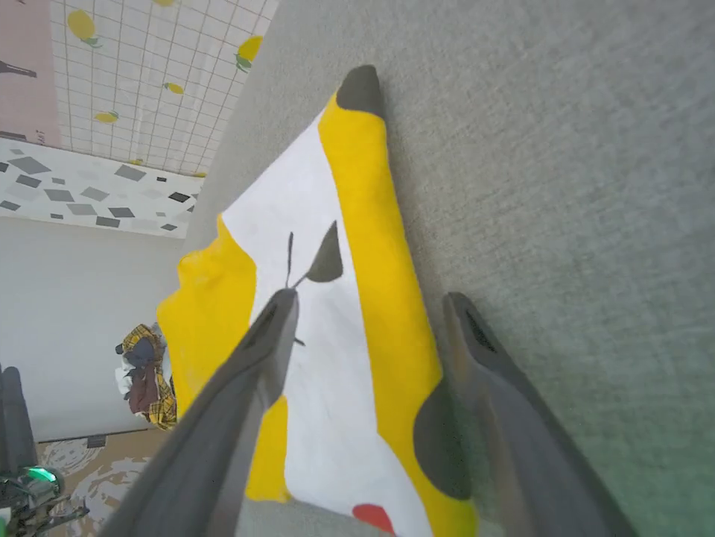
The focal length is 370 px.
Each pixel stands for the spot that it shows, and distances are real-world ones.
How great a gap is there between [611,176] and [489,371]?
4.8 cm

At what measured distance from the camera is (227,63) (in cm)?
88.6

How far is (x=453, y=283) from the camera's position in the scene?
4.21 inches

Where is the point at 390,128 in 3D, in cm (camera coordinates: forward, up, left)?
(13.4, 5.1, -1.2)

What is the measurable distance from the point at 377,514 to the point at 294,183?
0.407 ft

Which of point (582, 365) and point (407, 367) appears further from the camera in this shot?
point (407, 367)

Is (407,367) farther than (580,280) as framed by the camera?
Yes

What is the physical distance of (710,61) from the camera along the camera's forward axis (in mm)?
62

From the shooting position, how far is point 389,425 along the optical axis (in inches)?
4.30

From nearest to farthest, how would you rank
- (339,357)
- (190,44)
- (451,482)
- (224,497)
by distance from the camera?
1. (224,497)
2. (451,482)
3. (339,357)
4. (190,44)

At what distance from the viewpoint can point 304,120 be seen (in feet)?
0.639

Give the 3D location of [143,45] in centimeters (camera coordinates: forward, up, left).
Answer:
(80.8, 50.0, 48.0)

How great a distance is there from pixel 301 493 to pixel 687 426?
0.443ft

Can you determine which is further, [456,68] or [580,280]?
[456,68]

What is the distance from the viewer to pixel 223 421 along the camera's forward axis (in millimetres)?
68

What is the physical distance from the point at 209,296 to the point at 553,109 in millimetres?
203

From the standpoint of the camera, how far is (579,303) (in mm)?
79

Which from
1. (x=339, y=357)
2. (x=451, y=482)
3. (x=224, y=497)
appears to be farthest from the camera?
(x=339, y=357)

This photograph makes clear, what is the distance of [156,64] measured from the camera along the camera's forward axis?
0.858 m

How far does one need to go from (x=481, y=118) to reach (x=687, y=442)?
0.280 feet

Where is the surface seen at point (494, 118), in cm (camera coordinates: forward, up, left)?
(9.8, 4.0, -3.7)

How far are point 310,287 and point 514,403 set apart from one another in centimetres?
8.9

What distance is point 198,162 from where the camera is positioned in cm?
121.4
